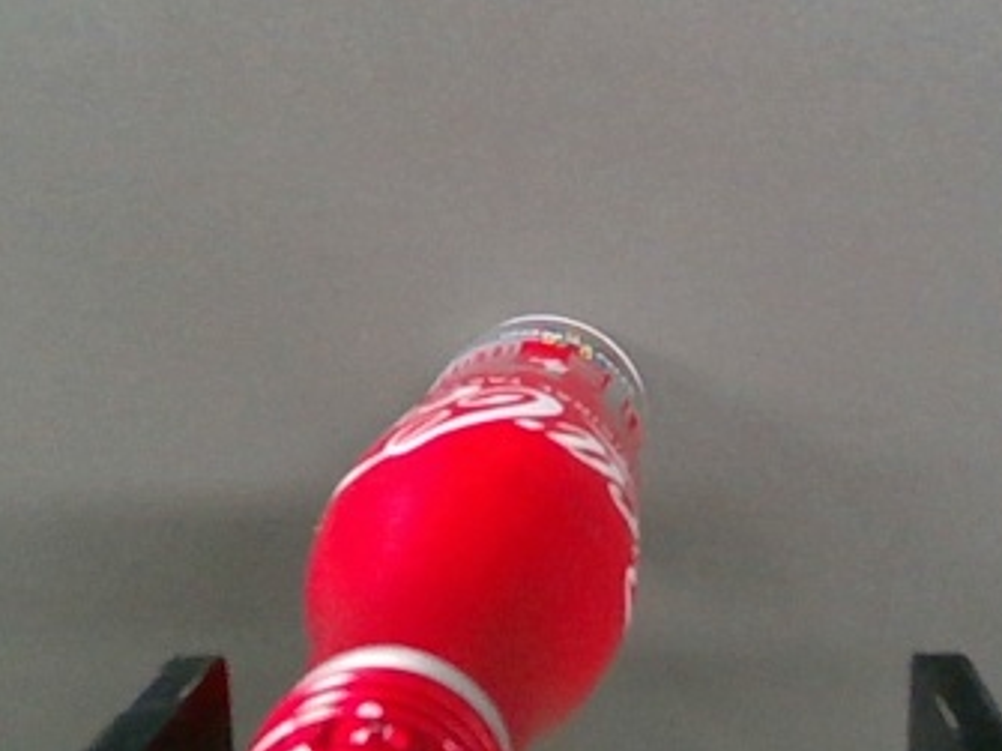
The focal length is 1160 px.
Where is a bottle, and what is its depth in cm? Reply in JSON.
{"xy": [474, 561], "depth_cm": 14.7}
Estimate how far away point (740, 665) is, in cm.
29.9
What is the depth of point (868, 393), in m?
0.291
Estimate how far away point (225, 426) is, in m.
0.290
